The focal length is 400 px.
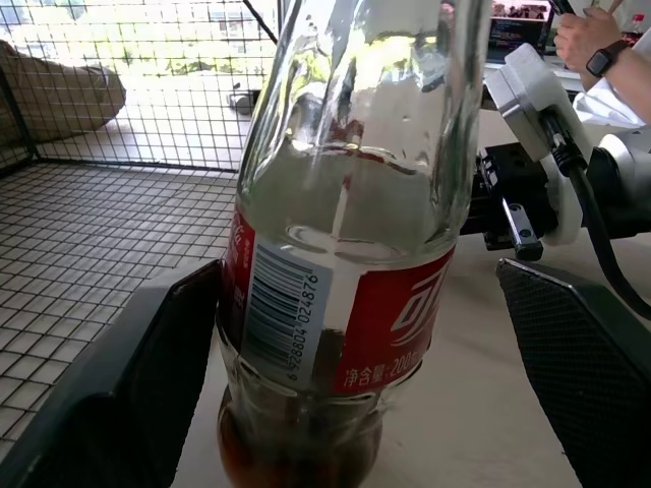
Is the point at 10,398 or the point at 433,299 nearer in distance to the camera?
the point at 433,299

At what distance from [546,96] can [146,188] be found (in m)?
0.30

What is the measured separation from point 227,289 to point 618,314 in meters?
0.07

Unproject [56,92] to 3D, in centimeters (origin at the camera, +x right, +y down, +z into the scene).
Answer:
(-28.8, -16.1, 42.2)

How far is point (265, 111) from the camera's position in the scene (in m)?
0.08

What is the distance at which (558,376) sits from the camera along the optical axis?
7.5 centimetres

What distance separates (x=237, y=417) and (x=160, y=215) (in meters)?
0.23

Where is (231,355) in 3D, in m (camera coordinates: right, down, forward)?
(-0.020, 0.024, 0.085)

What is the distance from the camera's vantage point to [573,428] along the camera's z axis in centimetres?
7.0

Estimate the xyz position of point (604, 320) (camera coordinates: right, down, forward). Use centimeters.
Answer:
(4.6, 1.3, 6.5)

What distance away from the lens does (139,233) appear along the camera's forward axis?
0.28 metres

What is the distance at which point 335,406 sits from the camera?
0.277 ft

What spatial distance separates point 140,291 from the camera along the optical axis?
7.5 centimetres

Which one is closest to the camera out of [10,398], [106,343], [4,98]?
[106,343]

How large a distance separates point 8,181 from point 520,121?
399 mm

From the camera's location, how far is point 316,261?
0.07 meters

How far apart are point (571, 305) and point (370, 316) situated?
3.6 cm

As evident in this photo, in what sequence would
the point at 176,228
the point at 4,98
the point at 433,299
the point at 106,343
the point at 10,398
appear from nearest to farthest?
the point at 106,343 < the point at 433,299 < the point at 10,398 < the point at 176,228 < the point at 4,98

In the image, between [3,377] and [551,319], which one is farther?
[3,377]

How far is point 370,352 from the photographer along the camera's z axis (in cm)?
7.7

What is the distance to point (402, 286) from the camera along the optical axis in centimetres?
7.3

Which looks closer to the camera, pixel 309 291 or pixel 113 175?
pixel 309 291

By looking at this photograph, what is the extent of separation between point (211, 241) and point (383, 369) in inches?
8.23
